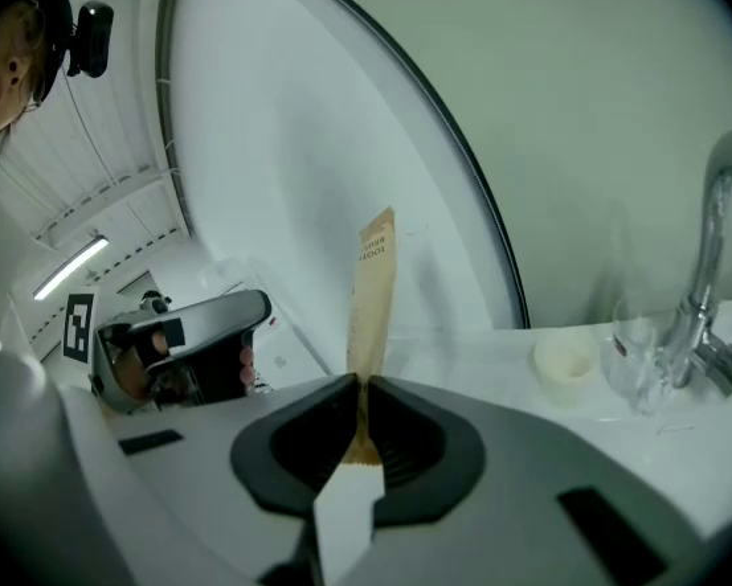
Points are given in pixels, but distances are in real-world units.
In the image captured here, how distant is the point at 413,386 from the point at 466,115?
39.8cm

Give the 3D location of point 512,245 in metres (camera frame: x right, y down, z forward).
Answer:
(0.279, -0.087, 0.319)

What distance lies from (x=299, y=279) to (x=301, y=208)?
289 mm

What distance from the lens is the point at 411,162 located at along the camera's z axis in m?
0.224

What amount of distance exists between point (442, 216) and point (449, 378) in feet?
0.803

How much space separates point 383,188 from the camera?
0.277 meters

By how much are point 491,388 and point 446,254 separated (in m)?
0.199

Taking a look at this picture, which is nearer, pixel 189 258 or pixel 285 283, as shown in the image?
pixel 285 283

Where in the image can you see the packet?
(373, 298)

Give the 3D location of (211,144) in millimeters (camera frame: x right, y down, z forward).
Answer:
(-643, -590, 574)

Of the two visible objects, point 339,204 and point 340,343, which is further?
point 340,343

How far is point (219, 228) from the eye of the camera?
3.675 feet

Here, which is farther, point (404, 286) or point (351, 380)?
point (404, 286)

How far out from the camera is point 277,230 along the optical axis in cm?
57.8

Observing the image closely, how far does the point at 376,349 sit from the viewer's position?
4.28 inches

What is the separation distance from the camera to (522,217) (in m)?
0.280

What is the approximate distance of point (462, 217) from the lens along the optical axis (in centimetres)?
26.5

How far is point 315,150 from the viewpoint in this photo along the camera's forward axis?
313 millimetres
